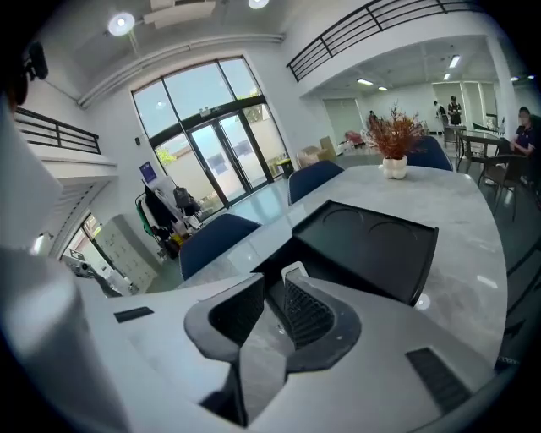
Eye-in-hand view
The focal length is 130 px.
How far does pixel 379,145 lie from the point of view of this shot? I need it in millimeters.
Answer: 359
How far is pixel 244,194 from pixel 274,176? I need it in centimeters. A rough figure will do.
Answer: 109
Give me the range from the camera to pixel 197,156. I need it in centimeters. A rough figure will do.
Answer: 294
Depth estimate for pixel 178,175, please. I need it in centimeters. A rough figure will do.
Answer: 288
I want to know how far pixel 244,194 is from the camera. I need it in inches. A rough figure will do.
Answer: 146
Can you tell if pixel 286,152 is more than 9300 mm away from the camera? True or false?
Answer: False
